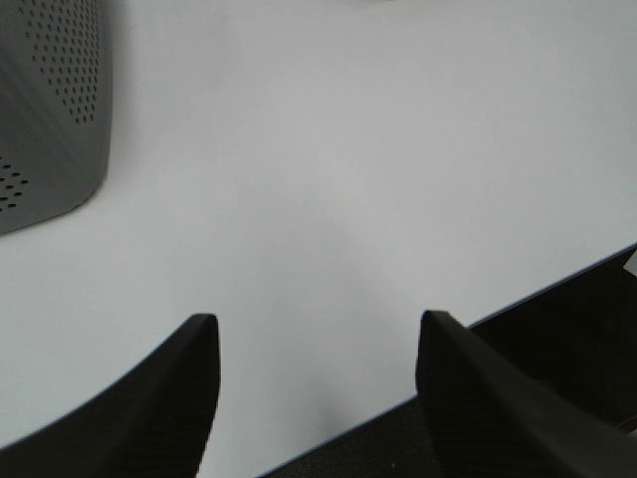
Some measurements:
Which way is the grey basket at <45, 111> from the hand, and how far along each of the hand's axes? Move the gripper 0.175 m left, 0.022 m up and 0.230 m forward.
